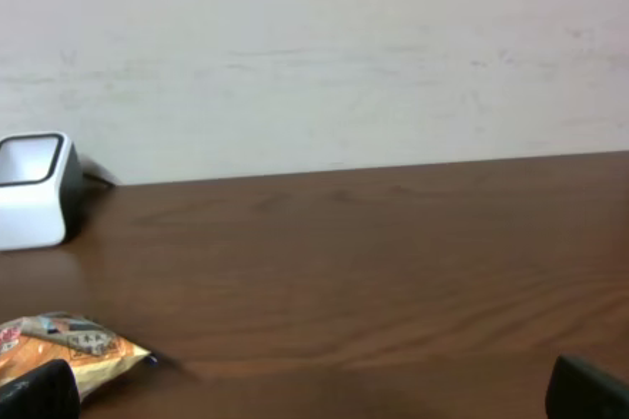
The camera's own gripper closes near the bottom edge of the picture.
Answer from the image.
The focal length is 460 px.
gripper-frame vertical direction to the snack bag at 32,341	Down.
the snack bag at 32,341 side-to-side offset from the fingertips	Left 14.7 cm.
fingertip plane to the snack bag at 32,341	12.7 cm.
